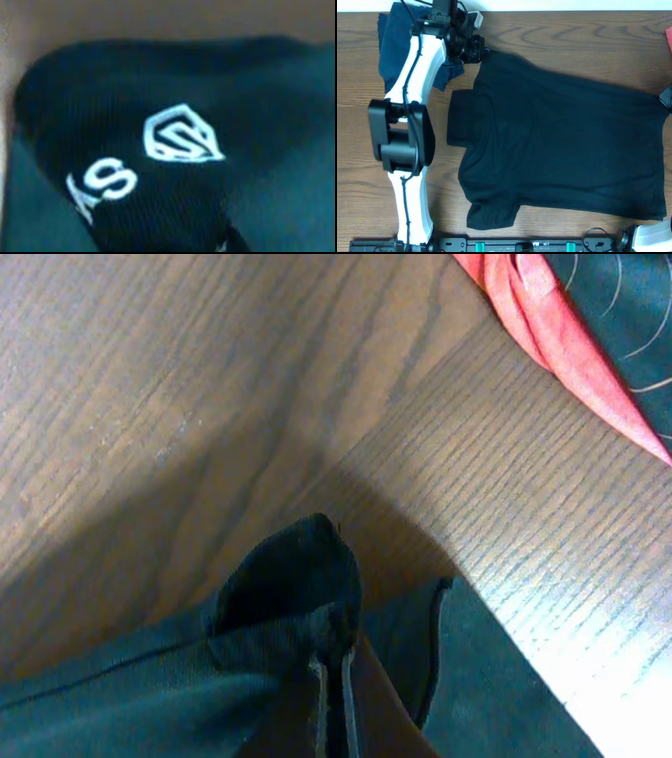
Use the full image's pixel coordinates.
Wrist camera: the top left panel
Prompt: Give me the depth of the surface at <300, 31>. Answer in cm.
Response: 23 centimetres

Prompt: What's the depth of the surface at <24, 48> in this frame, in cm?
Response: 18 centimetres

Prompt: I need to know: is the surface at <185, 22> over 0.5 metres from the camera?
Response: no

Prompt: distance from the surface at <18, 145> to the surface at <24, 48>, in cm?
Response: 4 centimetres

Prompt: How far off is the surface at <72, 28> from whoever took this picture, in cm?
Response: 19 centimetres

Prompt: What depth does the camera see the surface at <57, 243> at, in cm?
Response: 19 centimetres

